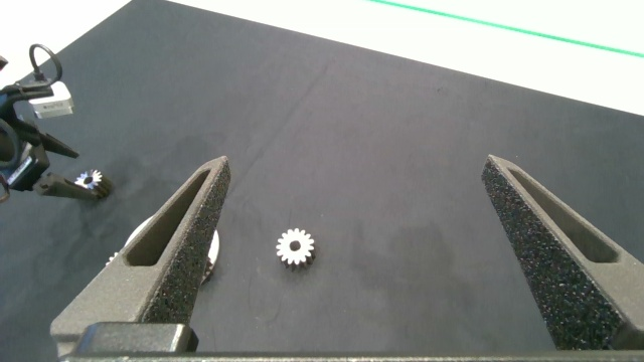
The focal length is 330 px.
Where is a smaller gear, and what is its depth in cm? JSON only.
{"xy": [296, 249], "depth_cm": 46.0}
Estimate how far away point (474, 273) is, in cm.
44.1
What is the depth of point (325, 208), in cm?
50.4
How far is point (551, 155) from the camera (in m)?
0.54
